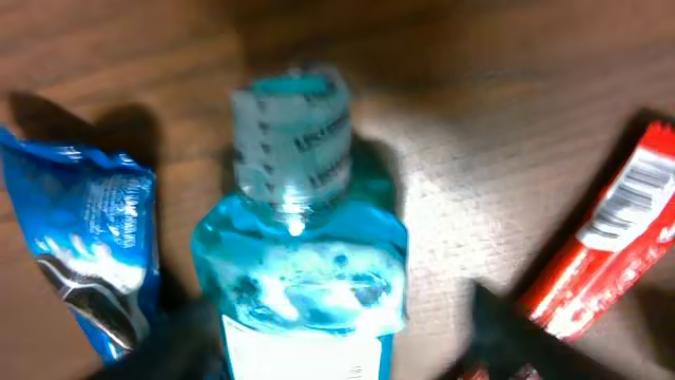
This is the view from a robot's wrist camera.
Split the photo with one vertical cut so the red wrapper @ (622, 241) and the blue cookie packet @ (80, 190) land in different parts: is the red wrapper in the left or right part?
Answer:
Right
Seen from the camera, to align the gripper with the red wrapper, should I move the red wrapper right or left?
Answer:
Left
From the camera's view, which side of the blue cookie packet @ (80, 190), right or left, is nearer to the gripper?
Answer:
Right
